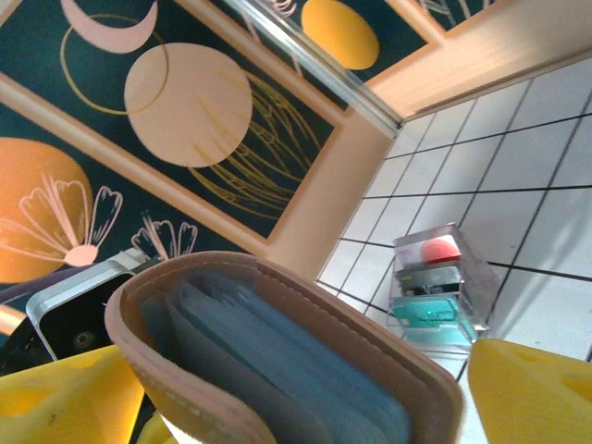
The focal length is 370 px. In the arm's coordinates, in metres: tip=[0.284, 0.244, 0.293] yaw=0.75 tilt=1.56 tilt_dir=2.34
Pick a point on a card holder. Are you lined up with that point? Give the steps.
Card holder: pixel (305, 370)
Where the gripper would land if lowered vertically: (303, 360)
Gap right in the image ~ 0.011 m
Gap up in the image ~ -0.016 m
Image right, in the arm's axes = (cos(yaw), sin(yaw)) = (cos(0.75), sin(0.75)) = (0.732, 0.682)
Image up, in the arm's axes = (-sin(yaw), cos(yaw)) = (-0.682, 0.732)
Move = gap right * image right + gap up * image up = 0.011 * (0.732, 0.682) + (-0.016) * (-0.682, 0.732) = (0.019, -0.004) m
New position = tip + move = (0.284, 0.244) + (0.019, -0.004) = (0.303, 0.240) m
Distance to move = sqrt(0.019**2 + (-0.004)**2) = 0.019 m
Lined up (within 0.02 m)? 0.019 < 0.02, so yes
